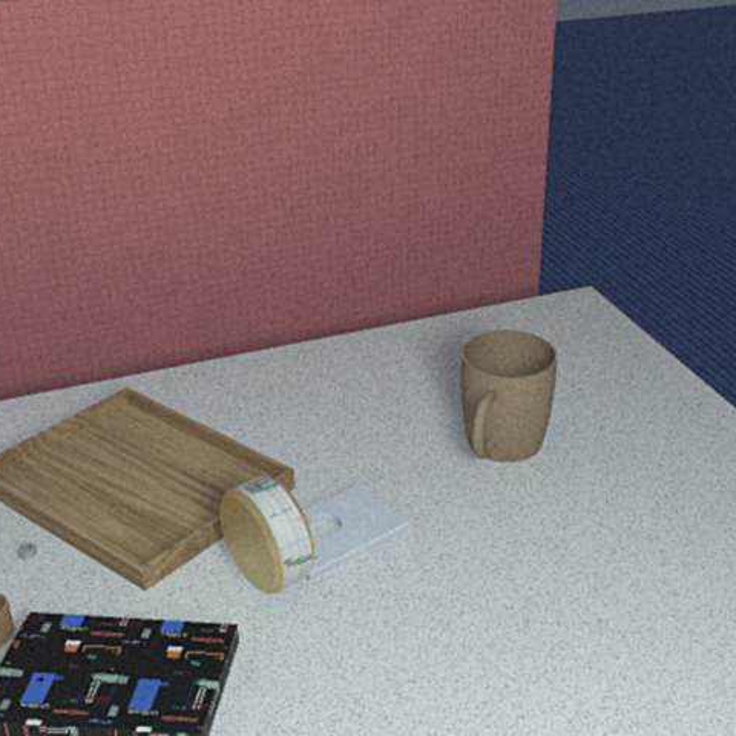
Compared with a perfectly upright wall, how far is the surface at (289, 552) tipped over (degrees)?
15°

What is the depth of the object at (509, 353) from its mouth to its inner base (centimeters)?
9 cm

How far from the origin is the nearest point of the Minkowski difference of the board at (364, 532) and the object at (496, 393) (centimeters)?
9 cm

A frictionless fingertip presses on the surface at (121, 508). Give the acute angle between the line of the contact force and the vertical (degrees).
0°

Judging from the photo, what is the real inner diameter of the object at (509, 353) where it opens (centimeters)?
8 cm

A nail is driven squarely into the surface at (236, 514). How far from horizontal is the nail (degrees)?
0°

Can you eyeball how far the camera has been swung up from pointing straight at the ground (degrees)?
59°

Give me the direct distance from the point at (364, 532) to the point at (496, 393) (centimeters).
17 cm

